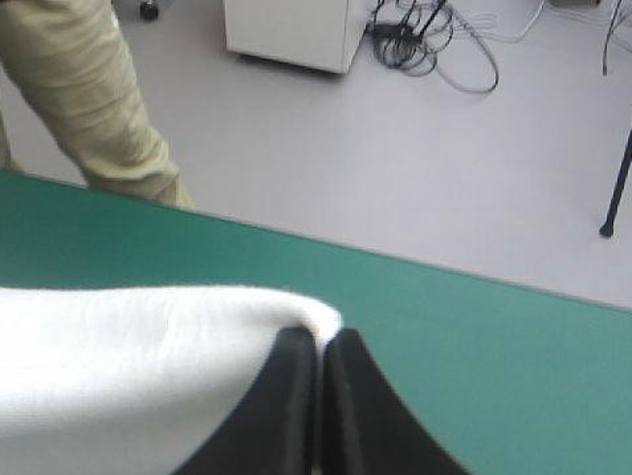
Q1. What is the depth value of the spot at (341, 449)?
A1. Roughly 82 mm

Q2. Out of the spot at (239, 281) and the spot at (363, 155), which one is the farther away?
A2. The spot at (363, 155)

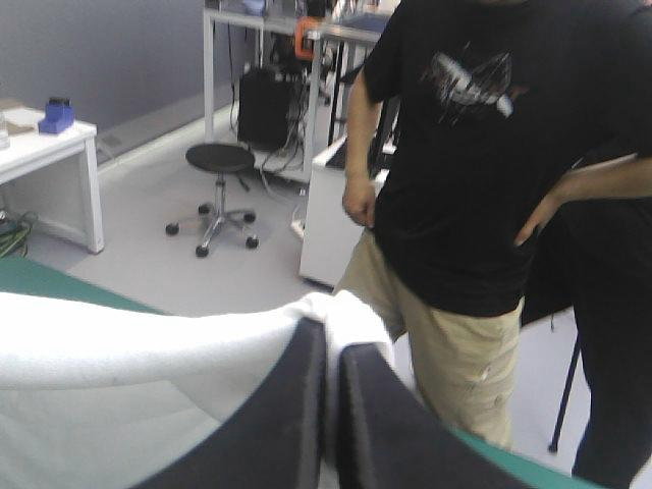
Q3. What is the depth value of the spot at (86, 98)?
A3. Roughly 3004 mm

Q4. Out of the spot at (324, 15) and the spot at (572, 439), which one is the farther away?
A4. The spot at (324, 15)

